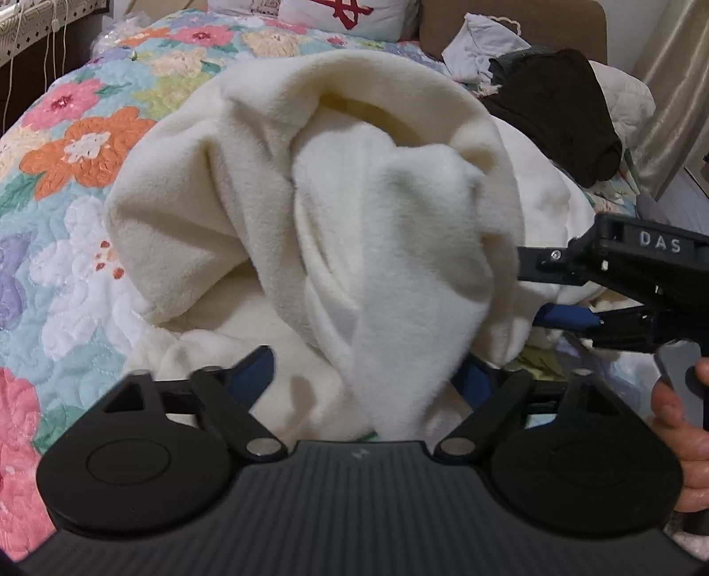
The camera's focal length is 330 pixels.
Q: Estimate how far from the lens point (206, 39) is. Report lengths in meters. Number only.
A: 0.526
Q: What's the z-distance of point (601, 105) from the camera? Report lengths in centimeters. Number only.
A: 48.6
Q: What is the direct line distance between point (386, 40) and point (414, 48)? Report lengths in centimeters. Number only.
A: 8.2
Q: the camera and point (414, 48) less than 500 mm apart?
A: No
